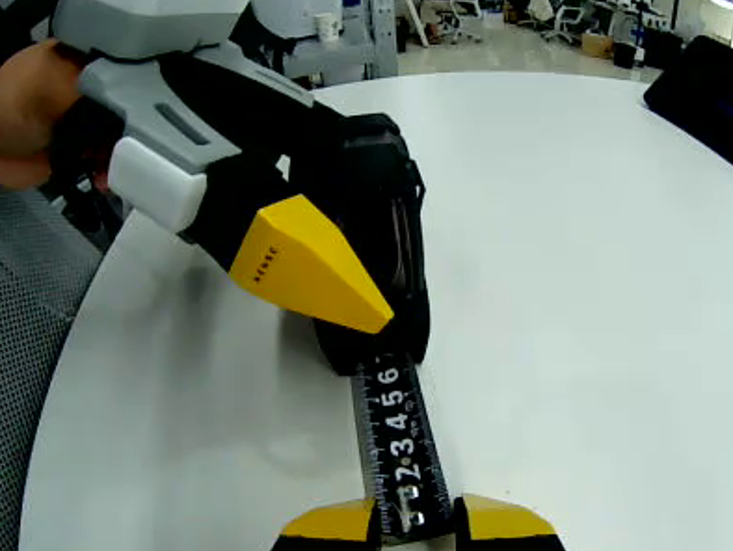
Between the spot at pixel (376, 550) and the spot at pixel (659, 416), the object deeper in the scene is the spot at pixel (659, 416).
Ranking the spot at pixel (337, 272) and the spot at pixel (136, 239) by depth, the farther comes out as the spot at pixel (136, 239).
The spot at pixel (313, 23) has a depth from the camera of 94 cm.
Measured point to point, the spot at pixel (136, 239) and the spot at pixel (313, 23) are 95 cm apart.
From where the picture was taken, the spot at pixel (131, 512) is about 12 cm away.
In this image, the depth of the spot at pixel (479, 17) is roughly 383 cm.
